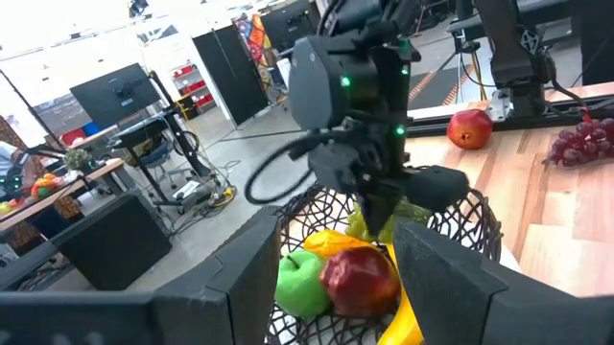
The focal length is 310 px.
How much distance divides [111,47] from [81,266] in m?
3.53

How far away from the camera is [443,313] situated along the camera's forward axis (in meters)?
0.07

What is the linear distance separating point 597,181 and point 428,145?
0.31 m

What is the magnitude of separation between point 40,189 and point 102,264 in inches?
27.51

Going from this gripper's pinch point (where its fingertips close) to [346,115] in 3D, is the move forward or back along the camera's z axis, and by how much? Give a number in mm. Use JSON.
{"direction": "forward", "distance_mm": 161}

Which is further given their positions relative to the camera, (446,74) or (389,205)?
(446,74)

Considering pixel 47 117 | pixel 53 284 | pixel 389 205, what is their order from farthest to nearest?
pixel 47 117 → pixel 53 284 → pixel 389 205

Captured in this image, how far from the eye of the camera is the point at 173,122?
3256 millimetres

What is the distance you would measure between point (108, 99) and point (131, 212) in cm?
108.6

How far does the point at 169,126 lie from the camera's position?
3.22 m

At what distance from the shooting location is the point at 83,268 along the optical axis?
2242 mm

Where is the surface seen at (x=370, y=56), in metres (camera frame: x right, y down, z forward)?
(0.056, -0.109, 0.282)

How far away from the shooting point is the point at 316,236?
17.50 inches

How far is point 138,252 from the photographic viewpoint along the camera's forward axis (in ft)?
8.25

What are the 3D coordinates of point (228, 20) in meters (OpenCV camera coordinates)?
(-1.360, -2.604, 5.195)

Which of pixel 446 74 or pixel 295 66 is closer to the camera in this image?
pixel 295 66

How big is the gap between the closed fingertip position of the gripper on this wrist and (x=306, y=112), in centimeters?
18.0

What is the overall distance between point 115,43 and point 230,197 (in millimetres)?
3186

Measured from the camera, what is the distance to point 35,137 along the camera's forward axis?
3.30m

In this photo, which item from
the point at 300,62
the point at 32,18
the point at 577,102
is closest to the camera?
the point at 300,62

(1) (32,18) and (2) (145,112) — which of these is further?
(1) (32,18)

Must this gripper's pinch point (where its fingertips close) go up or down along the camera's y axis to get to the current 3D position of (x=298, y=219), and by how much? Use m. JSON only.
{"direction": "down", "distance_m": 0.071}

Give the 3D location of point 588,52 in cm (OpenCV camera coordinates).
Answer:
(73.4, -32.5, 81.1)

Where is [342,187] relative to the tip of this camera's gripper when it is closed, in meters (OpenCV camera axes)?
(0.020, -0.008, 0.178)

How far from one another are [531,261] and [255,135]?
15.202ft

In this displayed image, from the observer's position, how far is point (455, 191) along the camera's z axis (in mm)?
281

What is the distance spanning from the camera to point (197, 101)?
17.772 ft
